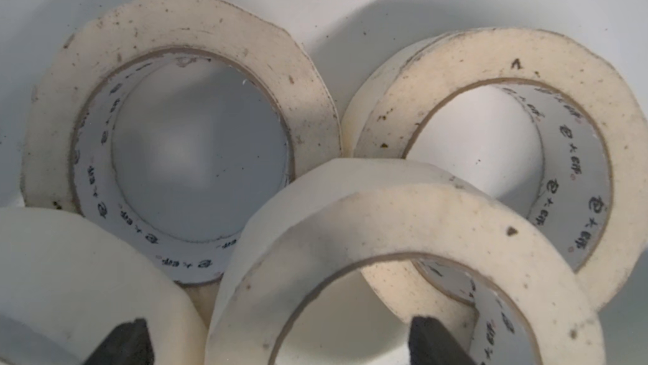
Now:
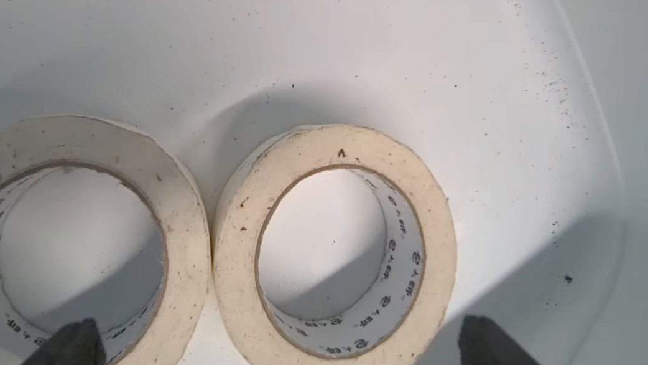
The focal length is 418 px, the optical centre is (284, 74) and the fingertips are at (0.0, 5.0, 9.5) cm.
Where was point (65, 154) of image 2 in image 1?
[189, 39]
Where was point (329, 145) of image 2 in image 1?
[502, 52]
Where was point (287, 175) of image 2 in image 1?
[443, 85]
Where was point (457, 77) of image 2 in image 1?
out of view
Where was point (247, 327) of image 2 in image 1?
[388, 259]
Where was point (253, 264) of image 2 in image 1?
[394, 190]
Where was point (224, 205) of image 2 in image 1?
[357, 117]
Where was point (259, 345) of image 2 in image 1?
[392, 279]
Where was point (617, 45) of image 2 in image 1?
out of view
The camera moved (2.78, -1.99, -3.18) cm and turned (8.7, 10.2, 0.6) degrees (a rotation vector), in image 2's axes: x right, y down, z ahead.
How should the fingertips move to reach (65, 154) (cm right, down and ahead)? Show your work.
In image 1: (189, 39)
Lens distortion: small, but non-square pixels can throw off triangulation
Depth ≈ 16.4 cm
Right of the camera ≈ -8.6 cm
Down from the camera ≈ 2.9 cm
From the fingertips = (right, down, depth) - fingertips = (-8.6, 2.9, 16.4) - (0.0, 5.0, 9.5) = (-8.6, -2.1, 6.9) cm
Is that point where the fingertips would close? no
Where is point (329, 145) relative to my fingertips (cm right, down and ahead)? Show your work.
In image 1: (502, 52)
Lens distortion: small
Without the rotation = (502, 52) rotated by (-8.7, -10.2, -0.6) degrees = (415, 113)
Parallax in x = 415 - 329 = 86 px
Pixels from centre = 415 - 284 = 131 px
Depth = (focal length * move right - pixels from centre * move ahead) / parallax = (418 * 2.78 - 131 * (-3.18)) / 86 = (1162.04 - (-416.58)) / 86 = 1578.62 / 86 = 18.4 cm
Right of the camera ≈ 2.0 cm
Down from the camera ≈ 2.9 cm
From the fingertips = (right, down, depth) - fingertips = (2.0, 2.9, 18.4) - (0.0, 5.0, 9.5) = (2.0, -2.1, 8.9) cm
Is that point where the fingertips would close? no
